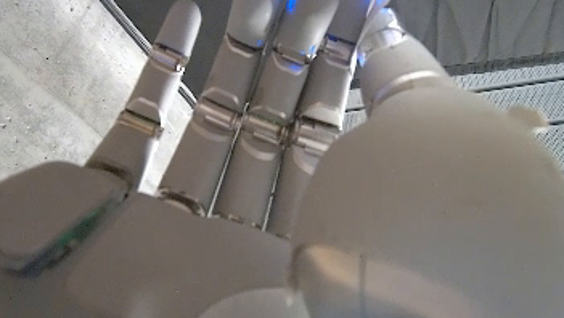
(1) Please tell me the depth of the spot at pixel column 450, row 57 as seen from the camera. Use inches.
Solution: 30.5 in
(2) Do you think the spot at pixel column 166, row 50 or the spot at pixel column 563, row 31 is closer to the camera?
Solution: the spot at pixel column 166, row 50
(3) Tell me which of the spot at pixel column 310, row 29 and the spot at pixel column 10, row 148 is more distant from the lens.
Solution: the spot at pixel column 10, row 148
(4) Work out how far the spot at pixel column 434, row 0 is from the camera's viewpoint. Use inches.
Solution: 26.5 in
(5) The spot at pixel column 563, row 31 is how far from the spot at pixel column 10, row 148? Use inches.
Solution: 41.3 in
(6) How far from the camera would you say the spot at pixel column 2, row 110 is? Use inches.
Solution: 24.2 in
